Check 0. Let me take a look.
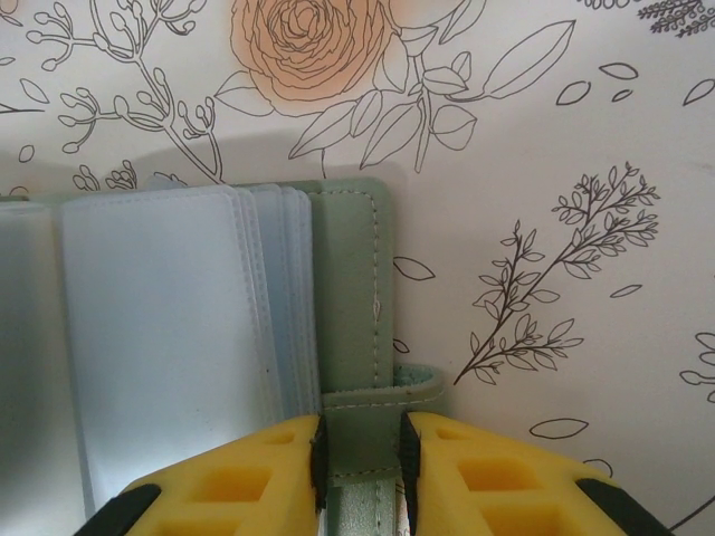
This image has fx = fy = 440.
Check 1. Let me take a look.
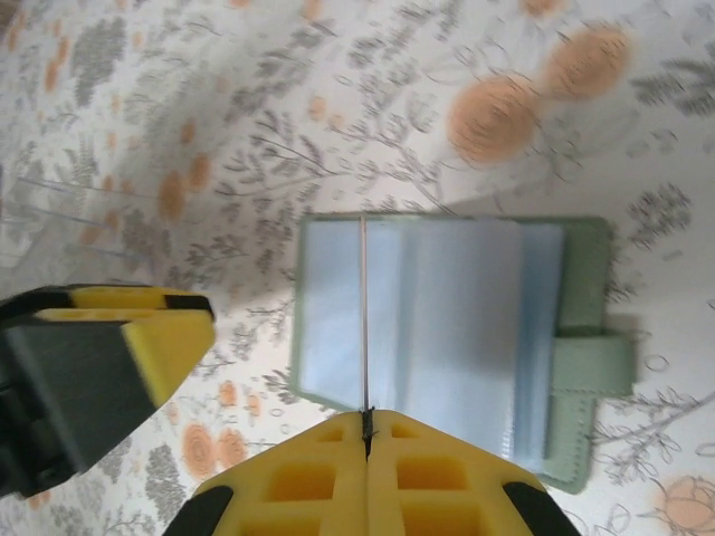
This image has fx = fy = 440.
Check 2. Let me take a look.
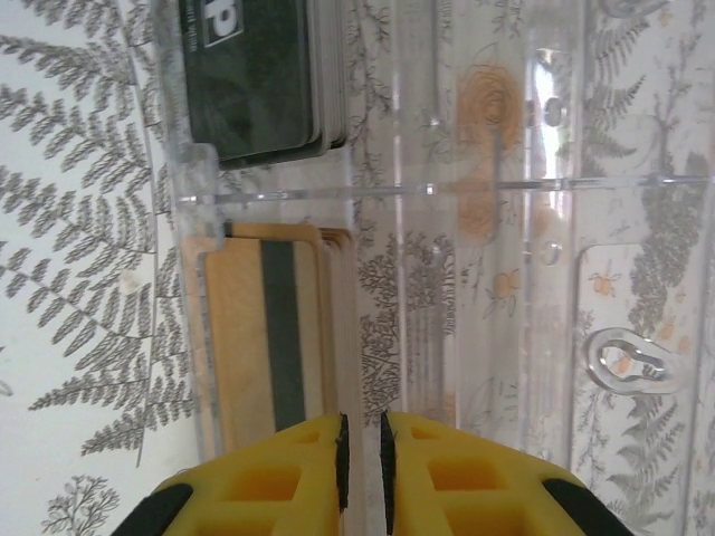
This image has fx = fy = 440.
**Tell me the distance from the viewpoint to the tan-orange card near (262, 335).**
4.7 inches

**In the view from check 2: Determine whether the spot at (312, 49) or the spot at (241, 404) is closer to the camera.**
the spot at (312, 49)

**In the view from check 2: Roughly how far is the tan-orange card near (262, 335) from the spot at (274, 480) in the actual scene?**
2.0 inches

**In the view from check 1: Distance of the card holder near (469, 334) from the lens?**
7.4 inches

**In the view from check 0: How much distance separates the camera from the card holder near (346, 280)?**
3.7 inches

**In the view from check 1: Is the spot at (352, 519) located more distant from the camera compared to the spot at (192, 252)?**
no

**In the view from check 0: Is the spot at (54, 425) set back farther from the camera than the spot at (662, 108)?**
yes

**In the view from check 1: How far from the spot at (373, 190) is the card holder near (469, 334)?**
3.5 inches

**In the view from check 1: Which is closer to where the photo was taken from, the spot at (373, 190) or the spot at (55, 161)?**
the spot at (373, 190)

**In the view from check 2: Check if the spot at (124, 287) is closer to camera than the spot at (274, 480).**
no

